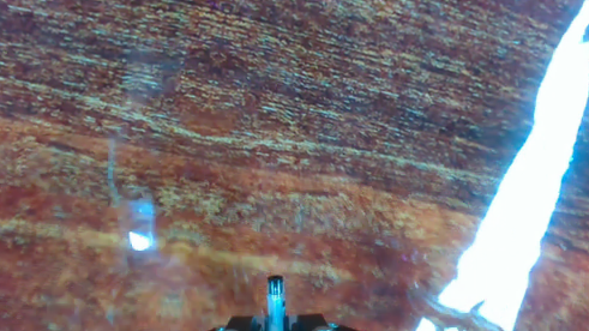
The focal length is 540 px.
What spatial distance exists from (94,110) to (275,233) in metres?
0.109

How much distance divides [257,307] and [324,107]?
4.51 inches

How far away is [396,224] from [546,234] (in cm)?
9.1

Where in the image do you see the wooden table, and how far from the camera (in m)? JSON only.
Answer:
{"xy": [253, 119], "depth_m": 0.271}

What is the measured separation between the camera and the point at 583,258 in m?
0.325

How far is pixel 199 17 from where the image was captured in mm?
257

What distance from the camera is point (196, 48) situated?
26.0 cm

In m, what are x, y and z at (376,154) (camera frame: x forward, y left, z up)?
(0.287, -0.043, 0.006)

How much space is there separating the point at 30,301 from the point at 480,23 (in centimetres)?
26.9

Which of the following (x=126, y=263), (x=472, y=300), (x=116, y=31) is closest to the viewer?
(x=116, y=31)

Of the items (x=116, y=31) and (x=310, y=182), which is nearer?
(x=116, y=31)

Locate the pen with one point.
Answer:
(274, 296)

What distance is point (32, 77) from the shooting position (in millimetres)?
249

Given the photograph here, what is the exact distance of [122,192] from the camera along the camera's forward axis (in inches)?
10.54

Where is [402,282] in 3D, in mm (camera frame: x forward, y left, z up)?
(307, -61, -66)

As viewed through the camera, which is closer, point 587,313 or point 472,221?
point 472,221

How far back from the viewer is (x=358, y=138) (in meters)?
0.283

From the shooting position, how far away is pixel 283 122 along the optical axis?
274 mm

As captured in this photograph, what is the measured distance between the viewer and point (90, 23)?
249mm
